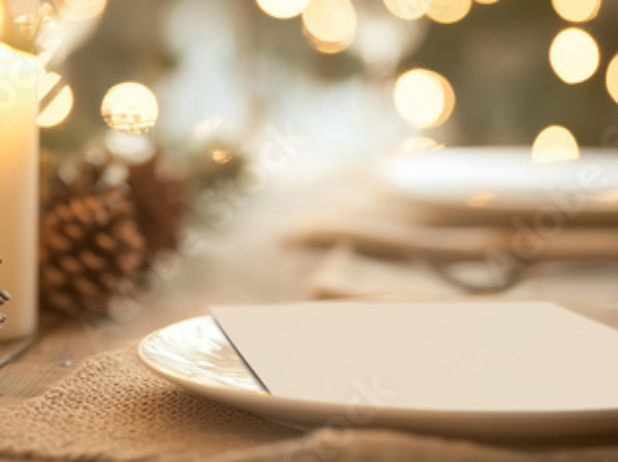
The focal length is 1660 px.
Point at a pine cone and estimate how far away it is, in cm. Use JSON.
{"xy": [89, 246], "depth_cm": 87.5}
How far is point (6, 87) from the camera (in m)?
0.775
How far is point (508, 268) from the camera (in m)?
0.954
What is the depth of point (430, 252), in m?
0.985
